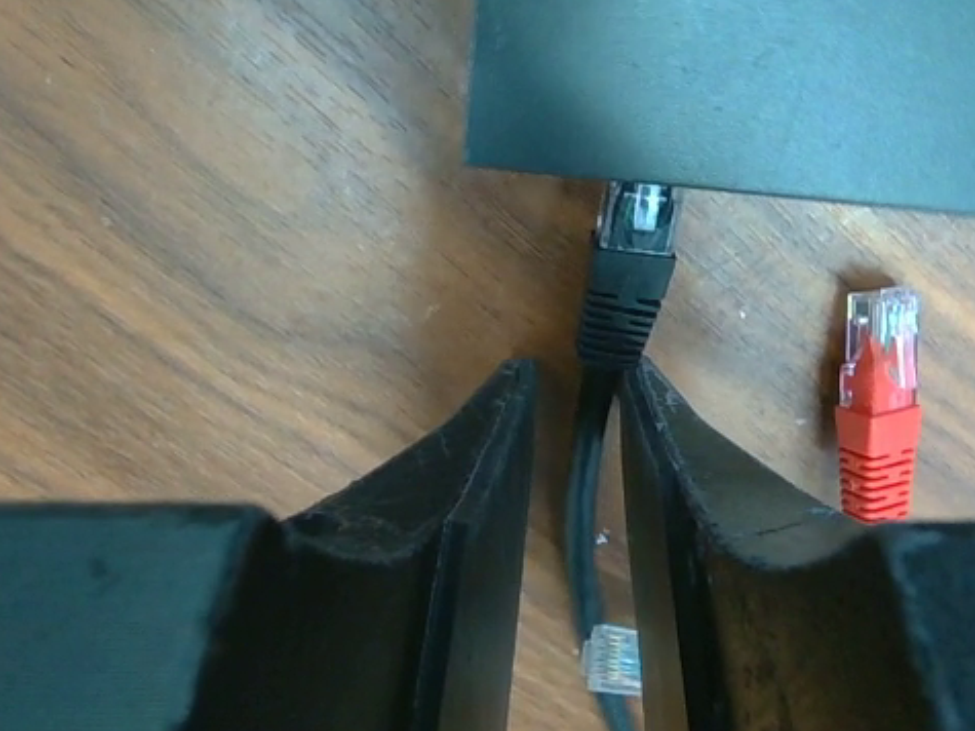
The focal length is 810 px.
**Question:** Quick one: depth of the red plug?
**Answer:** 141 mm.

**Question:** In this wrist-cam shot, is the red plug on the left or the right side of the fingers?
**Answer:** Right.

